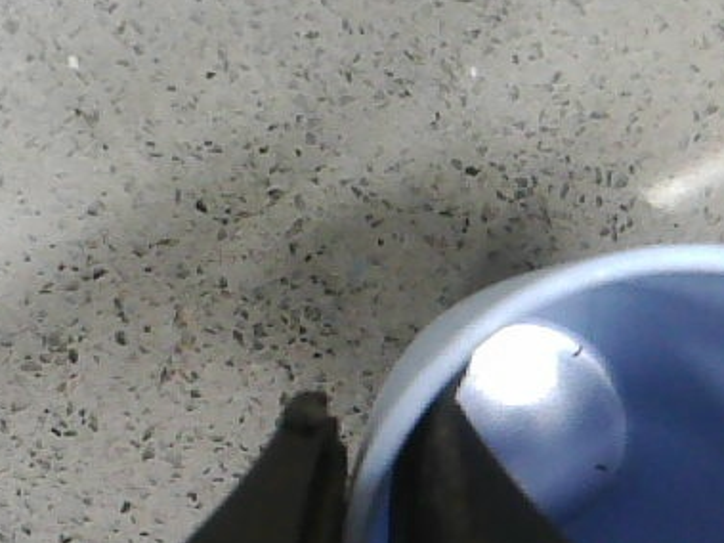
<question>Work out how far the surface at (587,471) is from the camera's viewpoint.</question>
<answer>192 millimetres.</answer>
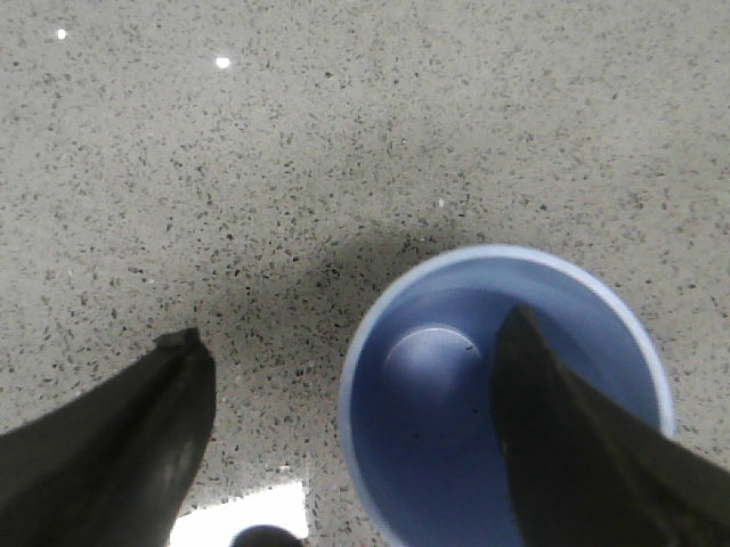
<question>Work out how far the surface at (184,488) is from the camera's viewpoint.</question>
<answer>99 millimetres.</answer>
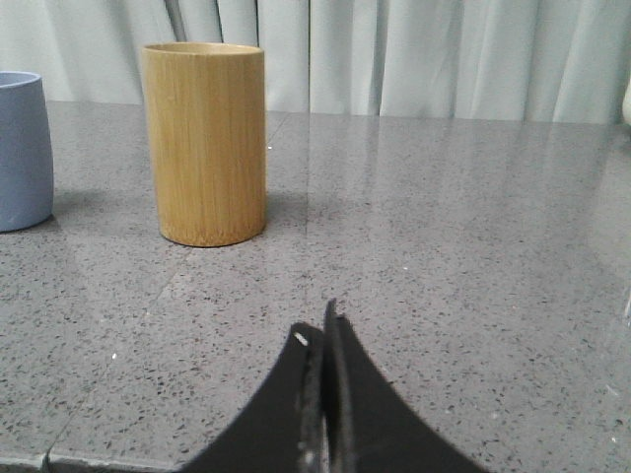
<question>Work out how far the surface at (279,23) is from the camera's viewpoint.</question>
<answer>705 millimetres.</answer>
